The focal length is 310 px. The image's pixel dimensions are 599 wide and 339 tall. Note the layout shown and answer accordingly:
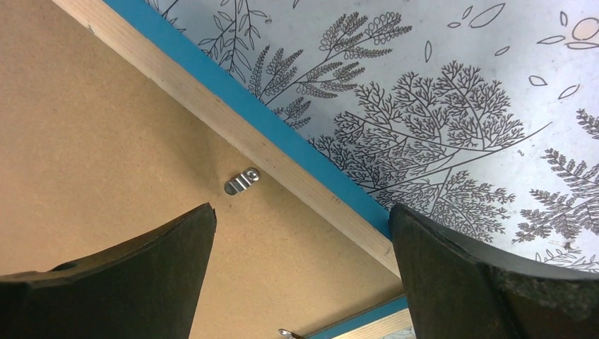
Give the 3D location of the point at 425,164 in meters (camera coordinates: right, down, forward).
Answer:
(0.057, -0.004, 0.140)

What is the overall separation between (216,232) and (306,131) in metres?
0.087

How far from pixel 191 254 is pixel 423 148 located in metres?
0.108

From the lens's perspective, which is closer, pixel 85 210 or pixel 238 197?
pixel 238 197

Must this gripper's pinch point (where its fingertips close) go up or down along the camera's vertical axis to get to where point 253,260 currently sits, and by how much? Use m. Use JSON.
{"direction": "down", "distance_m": 0.037}

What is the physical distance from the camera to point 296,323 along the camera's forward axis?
222 millimetres

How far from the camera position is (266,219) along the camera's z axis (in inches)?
6.69

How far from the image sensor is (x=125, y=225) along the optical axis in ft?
0.650

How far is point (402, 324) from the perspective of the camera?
181mm

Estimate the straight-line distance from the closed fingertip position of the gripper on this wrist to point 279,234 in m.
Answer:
0.032

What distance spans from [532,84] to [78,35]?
188mm

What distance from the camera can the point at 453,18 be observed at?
0.351 ft

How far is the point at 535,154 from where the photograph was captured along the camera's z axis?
0.128 metres

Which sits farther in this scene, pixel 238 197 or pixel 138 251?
pixel 238 197

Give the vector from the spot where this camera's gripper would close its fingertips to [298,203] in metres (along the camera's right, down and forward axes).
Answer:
(-0.001, -0.002, 0.010)

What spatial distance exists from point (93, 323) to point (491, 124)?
146mm

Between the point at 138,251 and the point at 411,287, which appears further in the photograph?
the point at 411,287

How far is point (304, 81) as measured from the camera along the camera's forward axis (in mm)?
130

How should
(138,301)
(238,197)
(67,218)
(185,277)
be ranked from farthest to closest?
(67,218), (238,197), (185,277), (138,301)

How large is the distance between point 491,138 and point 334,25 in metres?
0.080

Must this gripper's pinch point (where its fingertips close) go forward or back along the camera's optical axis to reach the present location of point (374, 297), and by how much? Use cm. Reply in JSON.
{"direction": "forward", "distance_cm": 4.0}

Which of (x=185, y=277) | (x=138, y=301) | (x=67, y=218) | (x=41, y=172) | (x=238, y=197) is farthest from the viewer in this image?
(x=67, y=218)

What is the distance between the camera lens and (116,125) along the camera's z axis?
0.155m

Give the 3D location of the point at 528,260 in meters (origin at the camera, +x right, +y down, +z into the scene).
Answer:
(0.060, 0.023, 0.080)

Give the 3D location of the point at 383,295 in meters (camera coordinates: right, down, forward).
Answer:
(0.049, 0.075, 0.186)

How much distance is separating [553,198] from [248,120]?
5.54 inches

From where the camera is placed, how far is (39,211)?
208mm
